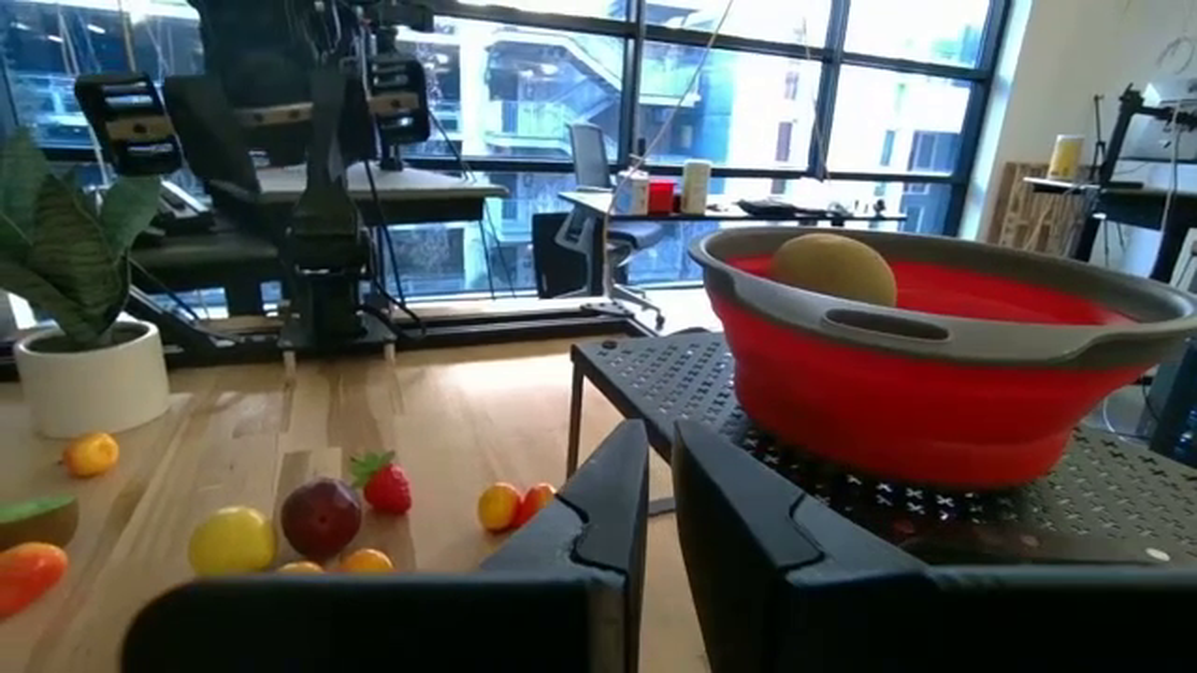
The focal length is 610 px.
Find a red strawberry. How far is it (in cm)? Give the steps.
Location: (380, 477)
Opposite edges: (372, 454), (392, 513)
Size in the image = √((392 - 372)² + (513 - 454)²) = 62 px
Physical size ≈ 4.5 cm
Depth = focal length · physical size / size in the image = 610 · 4.5 / 62 = 44.3 cm
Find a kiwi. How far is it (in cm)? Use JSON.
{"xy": [40, 520], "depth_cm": 35.1}
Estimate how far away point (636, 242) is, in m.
3.318
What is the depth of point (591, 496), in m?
0.074
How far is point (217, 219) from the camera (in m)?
1.034
